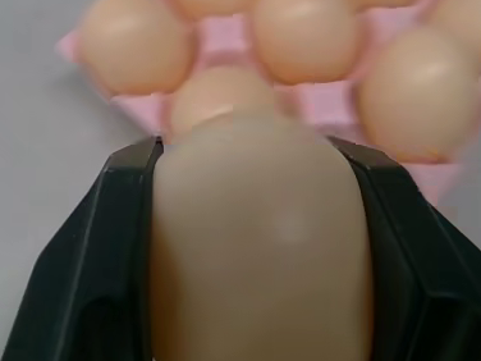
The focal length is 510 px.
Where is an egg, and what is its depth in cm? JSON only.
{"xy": [417, 92], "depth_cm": 16.1}
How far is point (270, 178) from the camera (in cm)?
7.2
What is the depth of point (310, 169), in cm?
7.4
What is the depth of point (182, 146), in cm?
8.0
